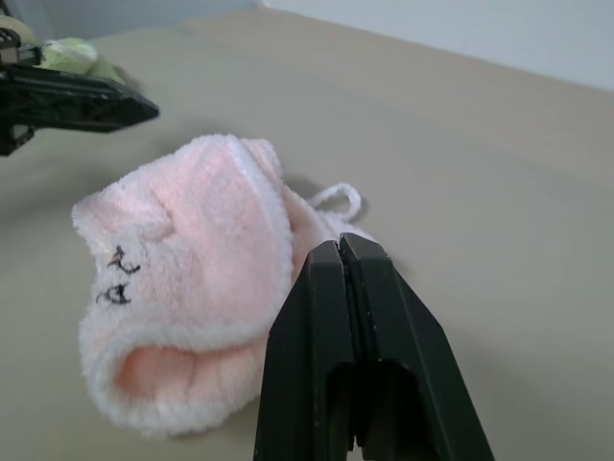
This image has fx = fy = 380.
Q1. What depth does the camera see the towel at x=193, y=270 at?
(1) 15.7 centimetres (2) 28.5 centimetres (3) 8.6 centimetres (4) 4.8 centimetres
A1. 1

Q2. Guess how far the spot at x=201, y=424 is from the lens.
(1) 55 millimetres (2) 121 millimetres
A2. 2

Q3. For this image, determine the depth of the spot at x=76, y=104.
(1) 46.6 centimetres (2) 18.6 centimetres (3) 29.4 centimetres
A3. 2

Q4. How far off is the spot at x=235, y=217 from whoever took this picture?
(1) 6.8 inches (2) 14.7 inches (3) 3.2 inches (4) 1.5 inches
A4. 1

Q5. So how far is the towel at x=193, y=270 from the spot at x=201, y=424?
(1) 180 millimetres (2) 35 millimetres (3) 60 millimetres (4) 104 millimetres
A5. 3

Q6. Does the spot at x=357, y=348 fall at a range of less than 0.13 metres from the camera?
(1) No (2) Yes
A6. 2

